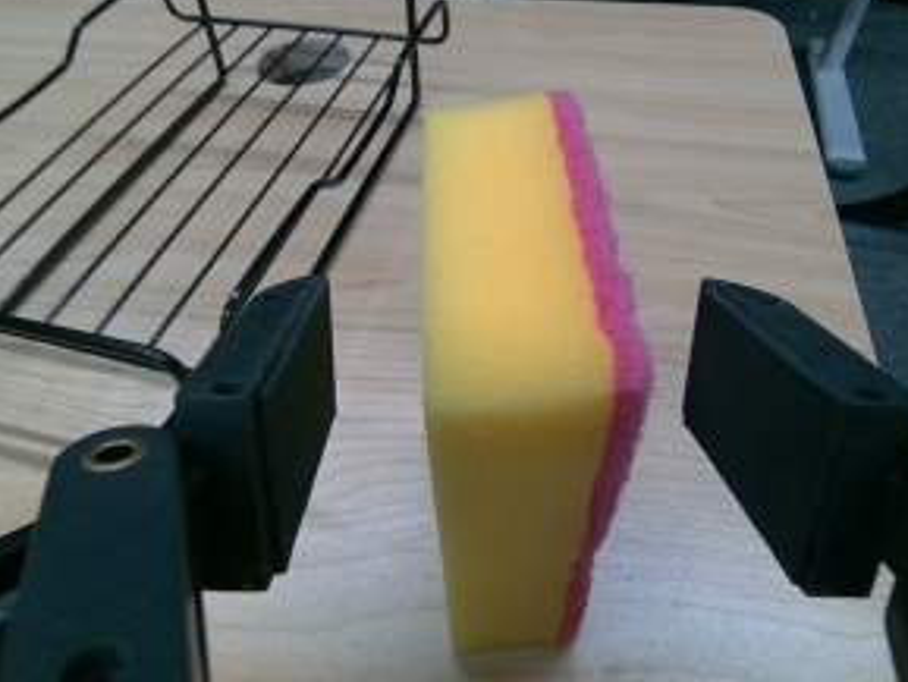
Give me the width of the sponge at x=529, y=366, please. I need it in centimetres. 2.9cm.
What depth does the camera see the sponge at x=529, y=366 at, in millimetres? 87mm.
